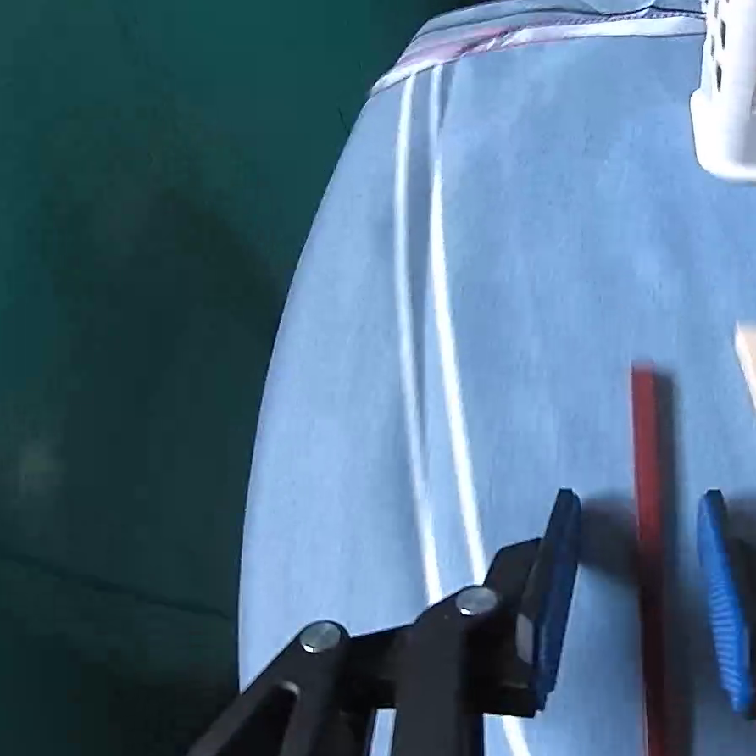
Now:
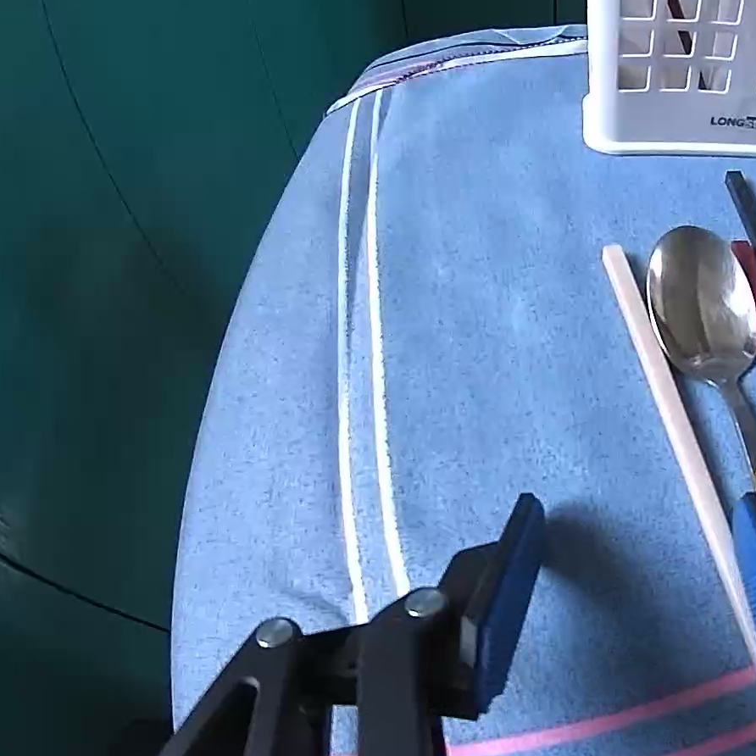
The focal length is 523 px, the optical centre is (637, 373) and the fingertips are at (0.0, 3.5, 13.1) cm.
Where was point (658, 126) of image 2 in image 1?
out of view
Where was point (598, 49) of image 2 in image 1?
[734, 58]
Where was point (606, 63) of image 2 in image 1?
[742, 76]
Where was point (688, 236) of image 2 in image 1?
out of view
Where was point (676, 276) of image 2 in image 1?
out of view
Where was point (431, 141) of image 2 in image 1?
[509, 142]
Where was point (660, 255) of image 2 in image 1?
out of view
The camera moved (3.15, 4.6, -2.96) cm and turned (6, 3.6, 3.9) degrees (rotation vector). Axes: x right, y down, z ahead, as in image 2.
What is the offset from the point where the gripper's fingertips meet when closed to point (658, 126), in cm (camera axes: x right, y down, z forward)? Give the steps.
Match in image 1: out of view, so can't triangulate
Estimated depth ~ 22.0 cm
Right of the camera ~ 1.0 cm
Down from the camera ~ -11.3 cm
Offset = (right, down, depth) - fingertips = (1.0, -11.3, 22.0) - (0.0, 3.5, 13.1) = (1.0, -14.8, 8.9) cm
Would closing now pinch that exact spot? no
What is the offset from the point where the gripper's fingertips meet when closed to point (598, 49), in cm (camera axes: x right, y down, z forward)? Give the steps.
Match in image 1: (734, 58)
Lens distortion: too large to triangulate
Estimated depth ~ 18.7 cm
Right of the camera ~ -1.6 cm
Down from the camera ~ -13.5 cm
Offset = (right, down, depth) - fingertips = (-1.6, -13.5, 18.7) - (0.0, 3.5, 13.1) = (-1.6, -17.0, 5.6) cm
Would closing now pinch that exact spot? no
